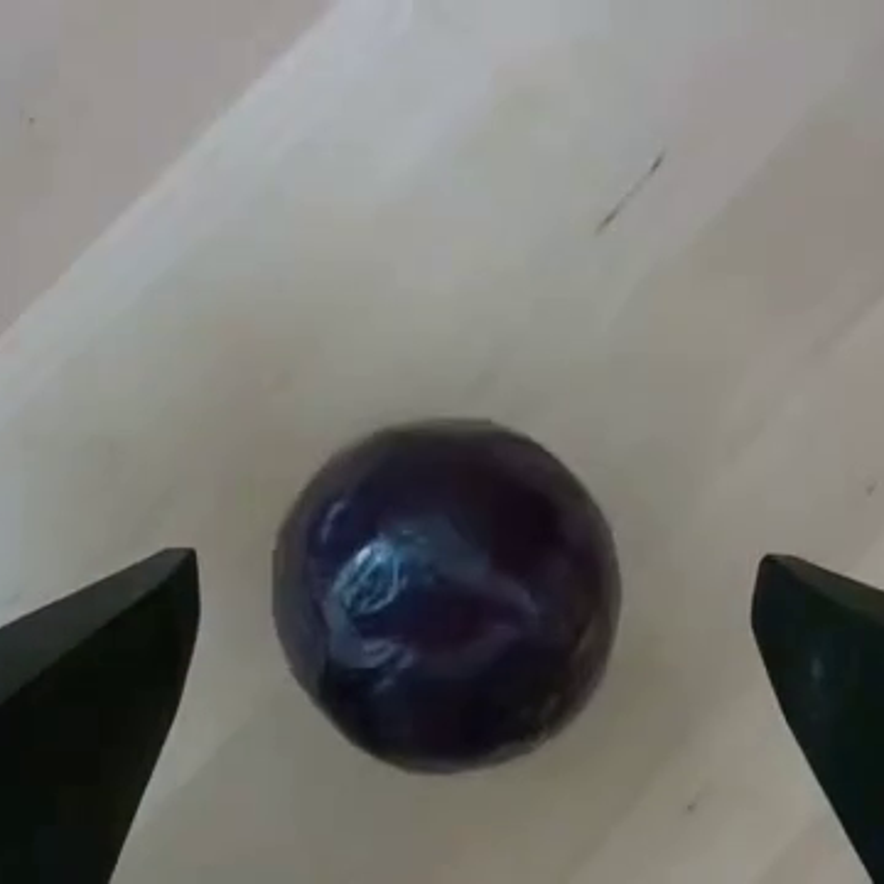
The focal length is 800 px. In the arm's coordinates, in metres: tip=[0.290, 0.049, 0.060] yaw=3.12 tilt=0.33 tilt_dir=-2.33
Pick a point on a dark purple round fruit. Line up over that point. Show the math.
Dark purple round fruit: pixel (448, 568)
Where the gripper would land: (413, 554)
Error right in the image ≈ 0.006 m
Error up in the image ≈ -0.003 m
Image right, in the arm's axes = (cos(yaw), sin(yaw)) = (cos(3.12), sin(3.12)) = (-1.000, 0.022)
Image up, in the arm's axes = (-sin(yaw), cos(yaw)) = (-0.022, -1.000)
Move = error right × image right + error up × image up = 0.006 × (-1.000, 0.022) + (-0.003) × (-0.022, -1.000) = (-0.006, 0.003) m
Target = tip + move = (0.290, 0.049) + (-0.006, 0.003) = (0.284, 0.052) m
Length of the move = √((-0.006)² + 0.003²) = 0.007 m
Lined up to begin with (within 0.02 m)? 0.007 < 0.02, so yes
